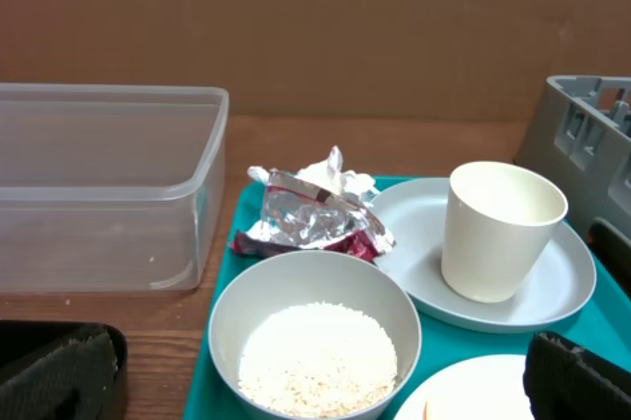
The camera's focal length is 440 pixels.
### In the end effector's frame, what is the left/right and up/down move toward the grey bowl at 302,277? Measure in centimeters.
Left by 1.2cm and down by 11.3cm.

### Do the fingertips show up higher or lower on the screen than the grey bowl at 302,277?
Lower.

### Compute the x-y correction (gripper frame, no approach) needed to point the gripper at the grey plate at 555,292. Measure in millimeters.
Right by 182mm and down by 144mm.

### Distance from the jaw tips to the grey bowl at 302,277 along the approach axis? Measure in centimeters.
About 17.5cm.

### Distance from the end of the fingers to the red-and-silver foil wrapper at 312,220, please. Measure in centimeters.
About 24.8cm.

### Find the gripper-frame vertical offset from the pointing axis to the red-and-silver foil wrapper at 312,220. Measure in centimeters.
Down by 9.8cm.

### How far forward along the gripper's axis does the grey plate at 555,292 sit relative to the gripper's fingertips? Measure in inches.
About 7.8in.

